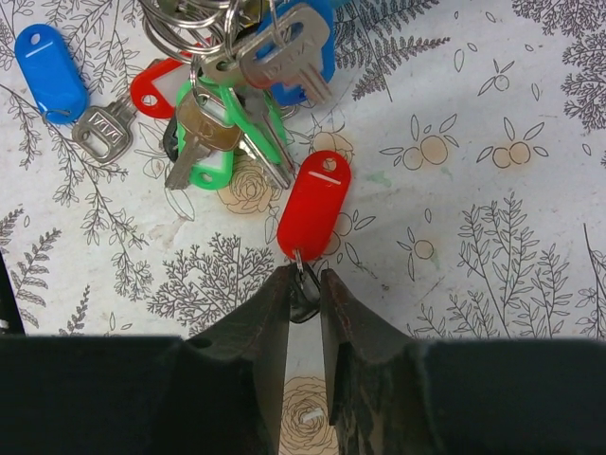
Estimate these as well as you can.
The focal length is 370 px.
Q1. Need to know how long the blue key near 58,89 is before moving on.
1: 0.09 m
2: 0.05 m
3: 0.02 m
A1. 2

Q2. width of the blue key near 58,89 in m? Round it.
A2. 0.02 m.

